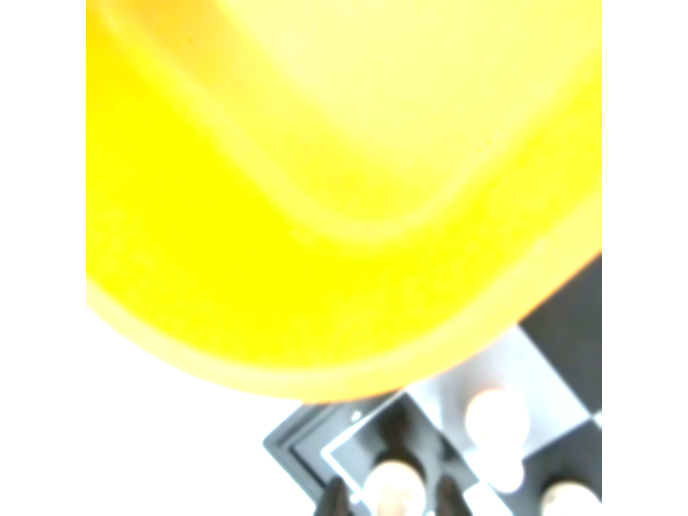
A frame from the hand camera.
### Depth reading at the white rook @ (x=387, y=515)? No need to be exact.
9 centimeters, roughly.

